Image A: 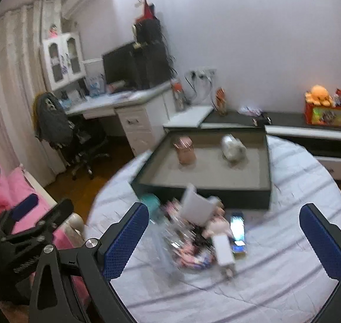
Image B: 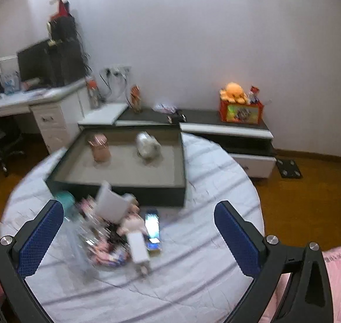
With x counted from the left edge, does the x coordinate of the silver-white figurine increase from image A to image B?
no
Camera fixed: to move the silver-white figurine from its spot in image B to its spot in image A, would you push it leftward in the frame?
no
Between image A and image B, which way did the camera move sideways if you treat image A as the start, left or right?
right
